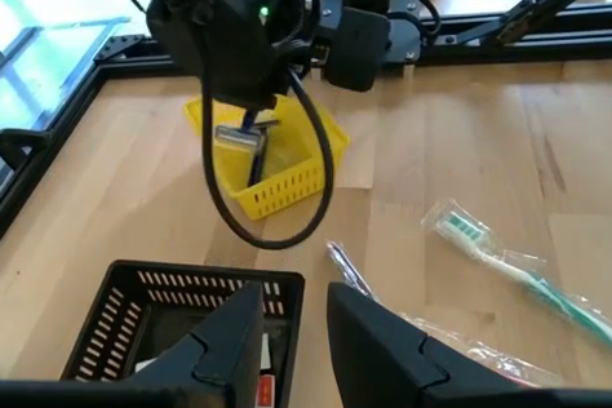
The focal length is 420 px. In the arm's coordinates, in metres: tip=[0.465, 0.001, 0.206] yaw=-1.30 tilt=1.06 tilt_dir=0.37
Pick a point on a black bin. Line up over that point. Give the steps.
Black bin: at (147, 313)
Going straight down, the gripper lands: below the picture
Error right in the picture ~ -0.138 m
Error up in the picture ~ 0.117 m
Picture right, in the arm's axes = (cos(yaw), sin(yaw)) = (cos(-1.30), sin(-1.30)) = (0.267, -0.964)
Picture up, in the arm's axes = (-sin(yaw), cos(yaw)) = (0.964, 0.267)
Move = error right * picture right + error up * picture up = -0.138 * (0.267, -0.964) + 0.117 * (0.964, 0.267) = (0.076, 0.164) m
Goal = tip + move = (0.465, 0.001) + (0.076, 0.164) = (0.541, 0.165) m
Length of the move = sqrt(0.076**2 + 0.164**2) = 0.181 m
Lined up to begin with (within 0.02 m)? 0.181 >= 0.02, so no
